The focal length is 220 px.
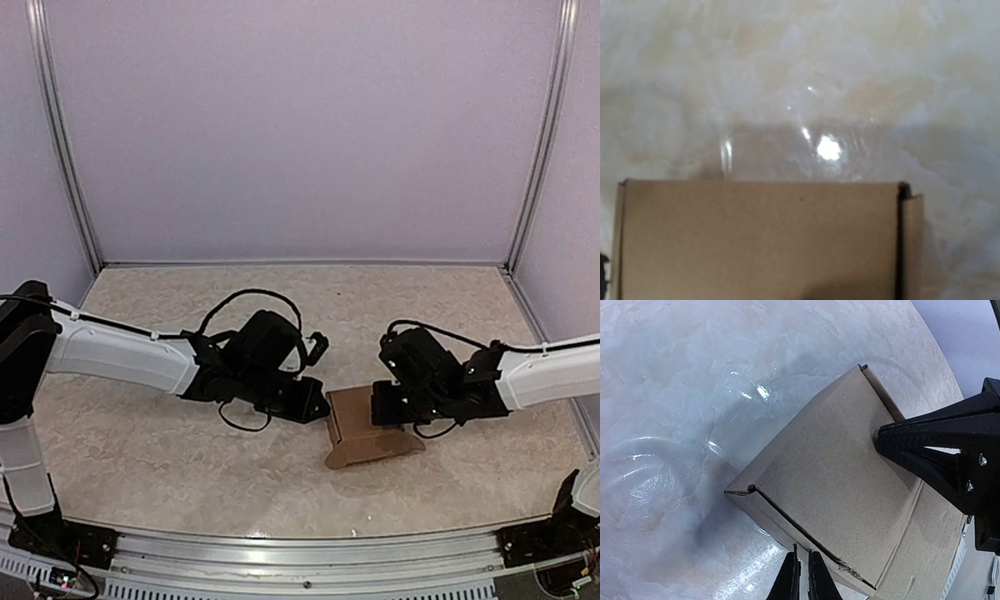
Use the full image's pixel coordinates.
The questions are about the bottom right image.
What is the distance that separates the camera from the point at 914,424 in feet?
0.362

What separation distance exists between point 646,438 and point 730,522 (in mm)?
78

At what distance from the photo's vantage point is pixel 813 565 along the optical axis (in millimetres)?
78

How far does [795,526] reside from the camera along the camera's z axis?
9.3 centimetres

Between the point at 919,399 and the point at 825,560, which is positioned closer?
the point at 825,560

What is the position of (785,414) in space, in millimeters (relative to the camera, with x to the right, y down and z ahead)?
(-11, -28, 170)

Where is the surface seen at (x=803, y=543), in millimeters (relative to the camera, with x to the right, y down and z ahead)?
(2, 43, 96)

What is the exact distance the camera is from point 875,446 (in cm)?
12.8

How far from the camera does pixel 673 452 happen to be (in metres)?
0.126

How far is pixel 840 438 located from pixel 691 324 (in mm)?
145

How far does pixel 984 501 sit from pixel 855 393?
102mm

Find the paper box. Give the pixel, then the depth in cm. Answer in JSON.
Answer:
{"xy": [831, 488], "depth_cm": 10.5}

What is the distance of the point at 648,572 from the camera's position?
4.05 inches

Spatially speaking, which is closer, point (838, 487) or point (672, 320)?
point (838, 487)

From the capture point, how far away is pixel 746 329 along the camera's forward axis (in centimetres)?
16.3

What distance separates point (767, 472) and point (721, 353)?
0.113 metres

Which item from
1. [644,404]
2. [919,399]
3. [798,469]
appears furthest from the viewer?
[919,399]

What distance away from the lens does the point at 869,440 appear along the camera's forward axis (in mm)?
126
